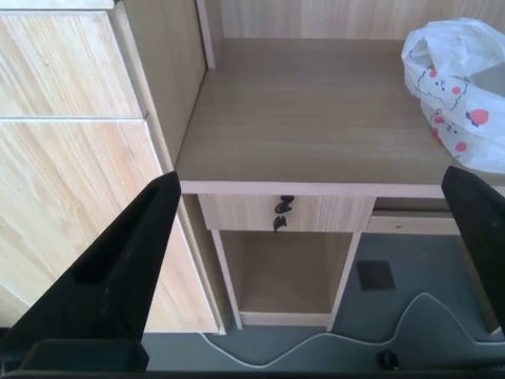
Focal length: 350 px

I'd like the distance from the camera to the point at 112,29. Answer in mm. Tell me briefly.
Somewhere near 371mm.
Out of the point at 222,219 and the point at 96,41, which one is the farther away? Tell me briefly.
The point at 222,219 lies farther out.
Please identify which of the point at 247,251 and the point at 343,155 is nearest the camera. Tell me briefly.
It's the point at 343,155.
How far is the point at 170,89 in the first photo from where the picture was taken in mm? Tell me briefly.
524mm from the camera.
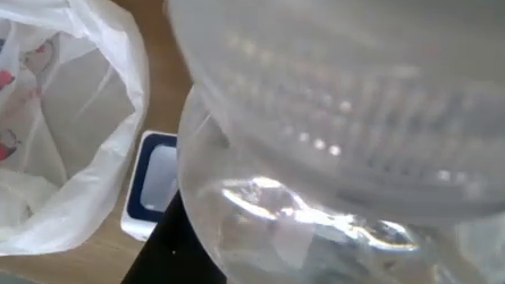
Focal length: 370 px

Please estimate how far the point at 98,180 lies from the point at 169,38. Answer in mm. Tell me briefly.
approx 240mm
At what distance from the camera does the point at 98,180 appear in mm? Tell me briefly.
About 387mm from the camera.
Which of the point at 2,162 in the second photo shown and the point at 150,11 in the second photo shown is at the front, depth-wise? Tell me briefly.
I'd say the point at 2,162 in the second photo shown.
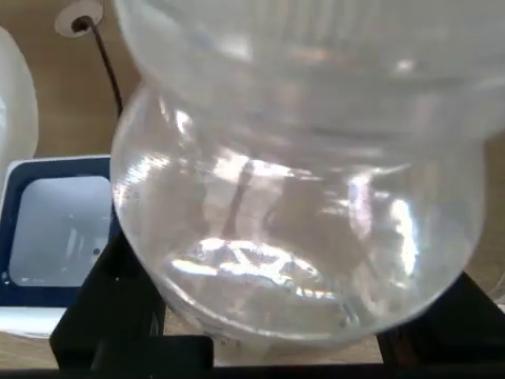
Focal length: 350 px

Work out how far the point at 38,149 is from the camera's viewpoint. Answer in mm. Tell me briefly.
About 312mm.
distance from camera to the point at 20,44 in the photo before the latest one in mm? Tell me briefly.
Somewhere near 506mm.
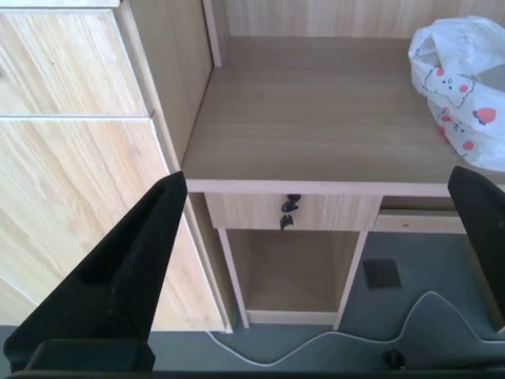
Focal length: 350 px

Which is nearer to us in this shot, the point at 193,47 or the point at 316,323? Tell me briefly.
The point at 193,47 is nearer the lens.
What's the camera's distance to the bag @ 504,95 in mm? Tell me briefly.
Somewhere near 464mm.
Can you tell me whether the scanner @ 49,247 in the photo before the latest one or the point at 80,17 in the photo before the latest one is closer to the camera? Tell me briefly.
The scanner @ 49,247 in the photo before the latest one is in front.
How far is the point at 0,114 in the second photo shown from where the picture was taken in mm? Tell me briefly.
I'd say 504mm.
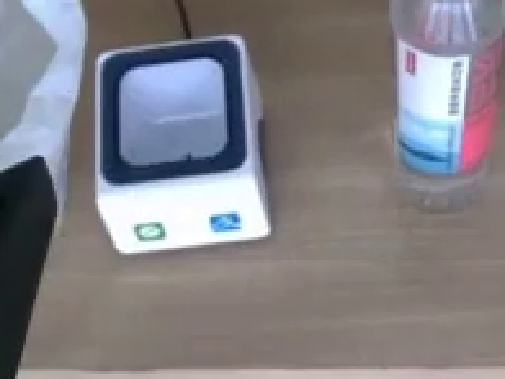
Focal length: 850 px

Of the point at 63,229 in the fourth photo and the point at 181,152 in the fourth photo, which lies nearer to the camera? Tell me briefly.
That's the point at 181,152 in the fourth photo.
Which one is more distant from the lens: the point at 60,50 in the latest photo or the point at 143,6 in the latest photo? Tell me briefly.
The point at 143,6 in the latest photo sits farther back.
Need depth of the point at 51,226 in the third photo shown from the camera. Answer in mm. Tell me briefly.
204mm.
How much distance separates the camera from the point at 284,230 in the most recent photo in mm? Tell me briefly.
I'd estimate 522mm.
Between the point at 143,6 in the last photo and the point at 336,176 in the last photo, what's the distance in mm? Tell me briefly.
Somewhere around 214mm.
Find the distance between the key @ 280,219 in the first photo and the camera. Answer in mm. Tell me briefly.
The depth is 572mm.
